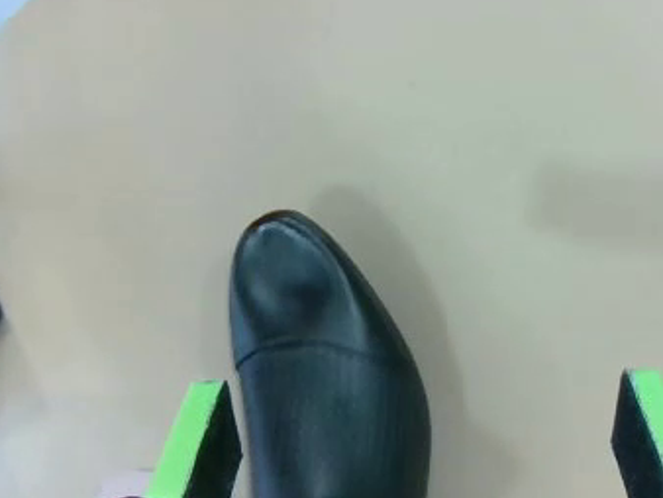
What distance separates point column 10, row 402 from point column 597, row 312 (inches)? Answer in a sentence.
The Euclidean distance from point column 10, row 402 to point column 597, row 312 measures 18.6 inches.
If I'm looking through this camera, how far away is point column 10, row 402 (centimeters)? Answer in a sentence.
Looking through the camera, point column 10, row 402 is about 56.0 centimeters away.
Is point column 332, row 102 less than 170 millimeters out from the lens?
No.
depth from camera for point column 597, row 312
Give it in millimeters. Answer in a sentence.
Point column 597, row 312 is at a depth of 354 millimeters.
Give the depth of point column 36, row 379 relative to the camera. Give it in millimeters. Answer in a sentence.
The estimated depth of point column 36, row 379 from the camera is 539 millimeters.
